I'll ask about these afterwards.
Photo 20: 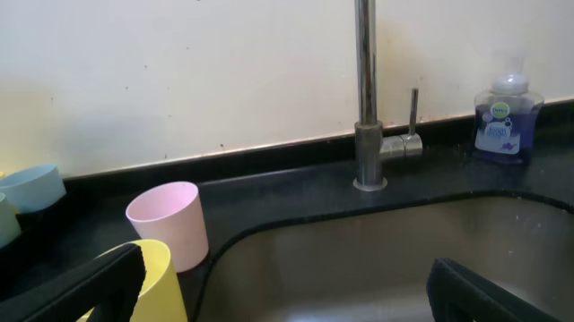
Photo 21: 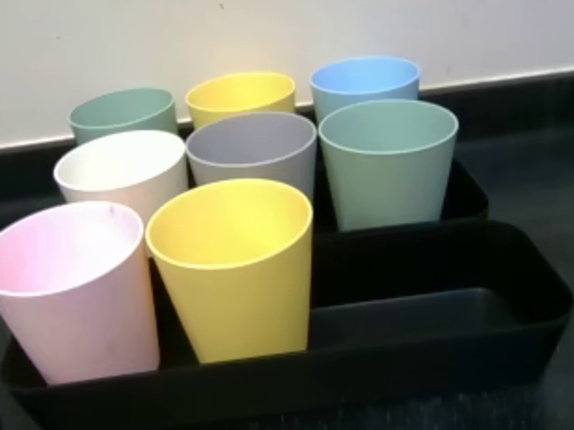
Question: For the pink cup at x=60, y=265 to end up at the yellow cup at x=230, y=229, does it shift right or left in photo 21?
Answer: right

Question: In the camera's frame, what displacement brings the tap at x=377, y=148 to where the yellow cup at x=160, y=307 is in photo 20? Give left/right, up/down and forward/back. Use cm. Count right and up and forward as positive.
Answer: -21.7, -12.4, -19.6

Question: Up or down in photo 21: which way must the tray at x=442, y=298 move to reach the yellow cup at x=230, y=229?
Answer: up

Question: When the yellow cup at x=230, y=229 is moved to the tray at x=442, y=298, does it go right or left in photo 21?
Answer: right

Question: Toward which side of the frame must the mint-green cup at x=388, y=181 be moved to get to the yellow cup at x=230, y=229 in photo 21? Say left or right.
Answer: left

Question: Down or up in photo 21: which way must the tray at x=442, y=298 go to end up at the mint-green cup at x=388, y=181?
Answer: up

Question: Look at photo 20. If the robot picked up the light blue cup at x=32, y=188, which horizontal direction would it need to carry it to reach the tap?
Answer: right

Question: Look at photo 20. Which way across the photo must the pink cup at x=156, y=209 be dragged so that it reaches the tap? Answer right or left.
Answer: right

